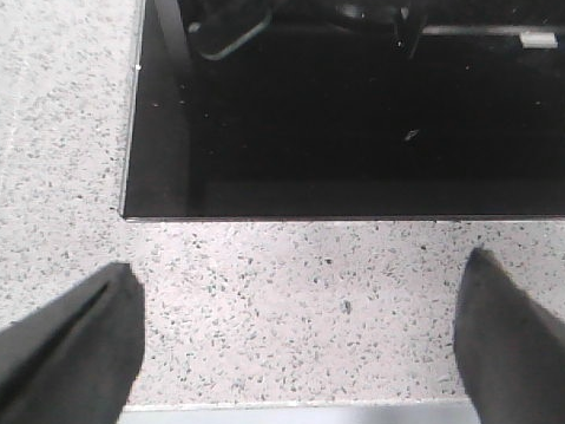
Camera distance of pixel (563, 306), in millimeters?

Depth: 277 millimeters.

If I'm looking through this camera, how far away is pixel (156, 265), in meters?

Close to 0.283 meters.

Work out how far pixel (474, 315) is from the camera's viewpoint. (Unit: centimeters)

11.0 centimeters from the camera.

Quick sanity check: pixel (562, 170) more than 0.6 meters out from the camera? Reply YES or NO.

NO.

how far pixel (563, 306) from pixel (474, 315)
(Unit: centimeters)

The distance is about 19.5 centimeters.

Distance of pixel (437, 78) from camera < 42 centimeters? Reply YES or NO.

YES.

